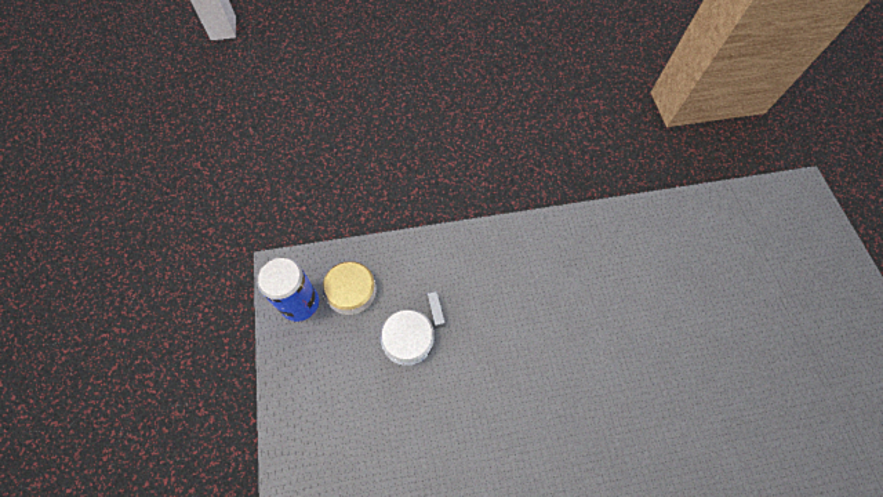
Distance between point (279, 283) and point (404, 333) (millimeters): 204 mm
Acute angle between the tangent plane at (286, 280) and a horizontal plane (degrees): 0°
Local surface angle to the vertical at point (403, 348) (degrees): 90°
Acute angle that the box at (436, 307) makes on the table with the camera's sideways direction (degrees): 76°
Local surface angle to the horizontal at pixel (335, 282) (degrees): 0°
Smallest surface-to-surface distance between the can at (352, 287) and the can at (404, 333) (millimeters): 44 mm
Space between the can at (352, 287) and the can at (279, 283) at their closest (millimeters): 11 mm
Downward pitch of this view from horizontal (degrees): 65°
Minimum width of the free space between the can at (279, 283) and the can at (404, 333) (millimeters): 117 mm
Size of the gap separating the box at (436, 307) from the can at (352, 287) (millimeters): 87 mm
